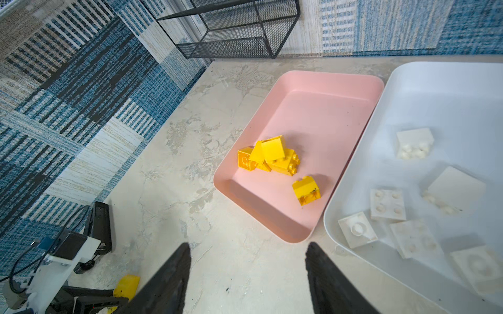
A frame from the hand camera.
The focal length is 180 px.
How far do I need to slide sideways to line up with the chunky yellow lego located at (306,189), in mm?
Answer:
Right 81 millimetres.
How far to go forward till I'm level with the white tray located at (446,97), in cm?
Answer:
Approximately 19.5 centimetres.
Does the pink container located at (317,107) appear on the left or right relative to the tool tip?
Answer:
Right.
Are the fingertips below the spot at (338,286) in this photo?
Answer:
No.
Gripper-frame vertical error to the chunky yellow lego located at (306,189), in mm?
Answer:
Down 60 millimetres.
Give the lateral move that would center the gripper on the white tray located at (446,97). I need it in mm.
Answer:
Right 285 millimetres.
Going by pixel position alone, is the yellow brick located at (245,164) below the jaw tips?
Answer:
No.
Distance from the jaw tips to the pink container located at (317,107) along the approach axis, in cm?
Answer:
Approximately 28.0 centimetres.
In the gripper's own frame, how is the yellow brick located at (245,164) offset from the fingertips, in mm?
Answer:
Left 3 millimetres; down 76 millimetres; forward 227 millimetres.
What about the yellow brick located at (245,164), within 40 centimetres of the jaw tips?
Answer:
Yes.
